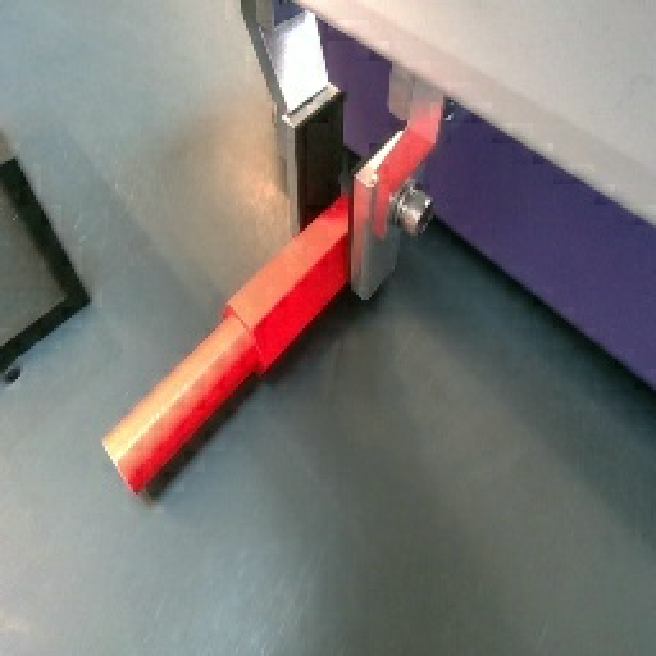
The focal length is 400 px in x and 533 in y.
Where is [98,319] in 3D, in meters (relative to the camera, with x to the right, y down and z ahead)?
(-0.081, -0.002, 0.145)

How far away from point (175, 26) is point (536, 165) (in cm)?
22.6

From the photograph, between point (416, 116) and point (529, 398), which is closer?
point (416, 116)

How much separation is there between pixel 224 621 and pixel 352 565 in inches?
1.38

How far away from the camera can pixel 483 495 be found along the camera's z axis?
117mm

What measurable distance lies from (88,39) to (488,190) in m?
0.243

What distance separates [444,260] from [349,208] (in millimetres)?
49

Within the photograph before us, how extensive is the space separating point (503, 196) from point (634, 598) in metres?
0.096

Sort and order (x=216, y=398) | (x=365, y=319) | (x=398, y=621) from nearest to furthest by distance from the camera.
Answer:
(x=398, y=621) → (x=216, y=398) → (x=365, y=319)

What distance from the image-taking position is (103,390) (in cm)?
13.2

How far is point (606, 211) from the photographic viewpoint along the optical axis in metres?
0.116

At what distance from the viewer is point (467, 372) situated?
136 mm

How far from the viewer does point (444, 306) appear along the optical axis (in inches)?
5.89

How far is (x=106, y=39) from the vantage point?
9.48 inches

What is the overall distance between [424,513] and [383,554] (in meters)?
0.015

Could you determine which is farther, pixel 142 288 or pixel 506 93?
pixel 142 288

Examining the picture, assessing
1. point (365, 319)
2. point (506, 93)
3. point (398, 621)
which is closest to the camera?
point (506, 93)

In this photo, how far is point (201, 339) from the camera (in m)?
0.142

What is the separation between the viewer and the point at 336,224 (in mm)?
149

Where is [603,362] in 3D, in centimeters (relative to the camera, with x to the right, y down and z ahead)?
(9.9, 0.9, 13.9)

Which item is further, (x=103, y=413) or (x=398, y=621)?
(x=103, y=413)

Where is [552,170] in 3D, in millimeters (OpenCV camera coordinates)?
(72, -37, 123)

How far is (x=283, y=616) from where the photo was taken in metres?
0.103
